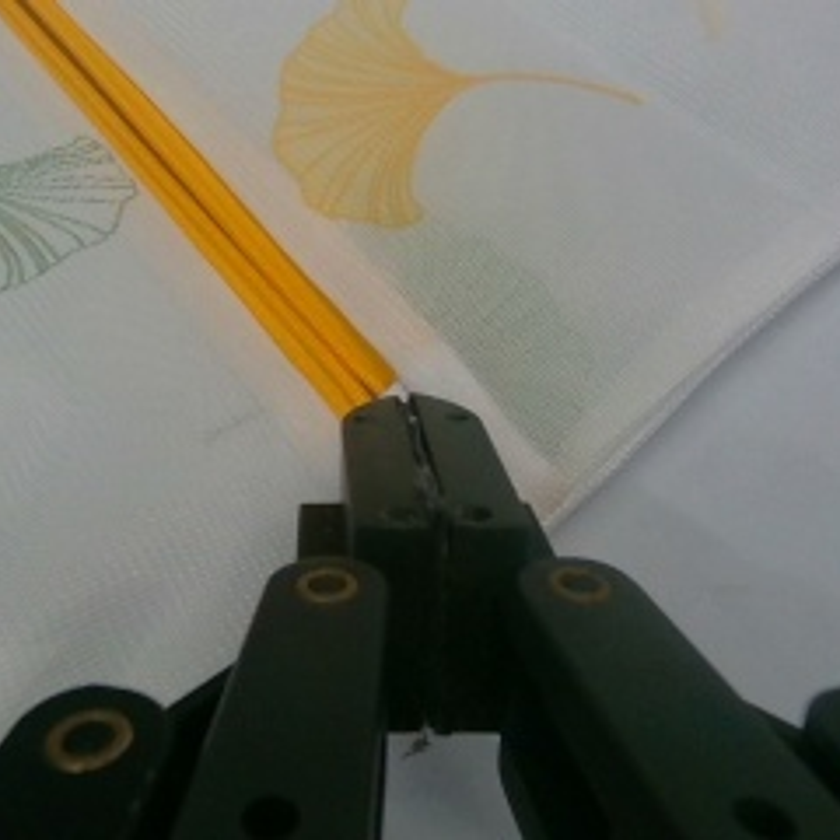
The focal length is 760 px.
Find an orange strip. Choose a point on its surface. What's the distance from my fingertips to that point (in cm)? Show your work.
Where the fingertips would meet: pixel (401, 478), depth ≈ 11.2 cm
Orange strip: pixel (334, 358), depth ≈ 10.9 cm
Ahead = object depth - fingertip depth = 10.9 - 11.2 = -0.3 cm
Right of the fingertips ≈ -1.0 cm
Down from the fingertips ≈ -1.7 cm
Total distance = √(ahead² + right² + down²) = √((-0.3)² + (-1.0)² + (-1.7)²) = 2.0 cm
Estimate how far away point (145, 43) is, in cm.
14.9
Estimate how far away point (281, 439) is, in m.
0.106
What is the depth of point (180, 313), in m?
0.120
